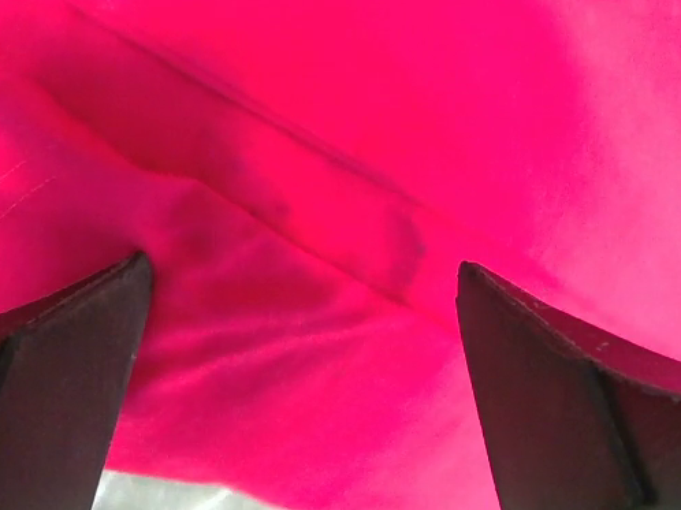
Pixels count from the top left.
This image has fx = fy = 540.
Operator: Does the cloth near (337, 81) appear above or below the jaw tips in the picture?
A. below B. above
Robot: B
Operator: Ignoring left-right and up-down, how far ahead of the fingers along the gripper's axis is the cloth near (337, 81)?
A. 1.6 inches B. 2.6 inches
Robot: A
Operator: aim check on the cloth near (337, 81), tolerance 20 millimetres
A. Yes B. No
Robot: B
